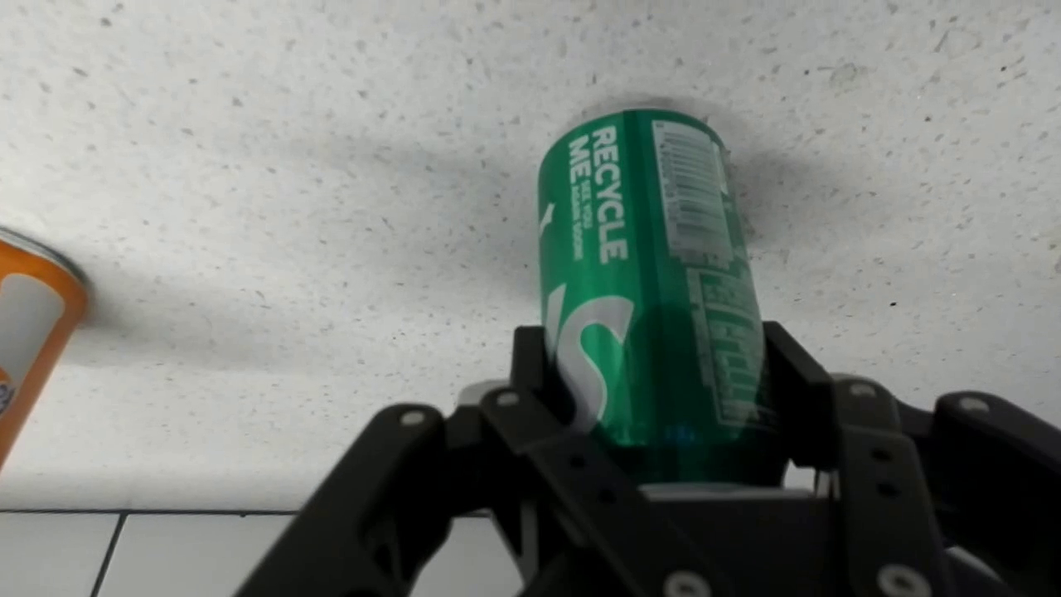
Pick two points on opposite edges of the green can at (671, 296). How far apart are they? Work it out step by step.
True size: about 5.3 cm
Edge pixels: (541, 306), (754, 291)
Size in the image = sqrt((754 - 541)^2 + (306 - 291)^2) = 214 px
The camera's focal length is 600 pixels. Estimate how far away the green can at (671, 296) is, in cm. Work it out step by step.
Distance = focal length * true size / size in the image = 600 * 5.3 / 214 = 14.9 cm
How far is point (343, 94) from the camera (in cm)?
17.0
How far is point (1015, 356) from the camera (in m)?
0.300
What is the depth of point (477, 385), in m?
0.306
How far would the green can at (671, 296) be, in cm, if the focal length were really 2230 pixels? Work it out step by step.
Distance = focal length * true size / size in the image = 2230 * 5.3 / 214 = 55.2 cm
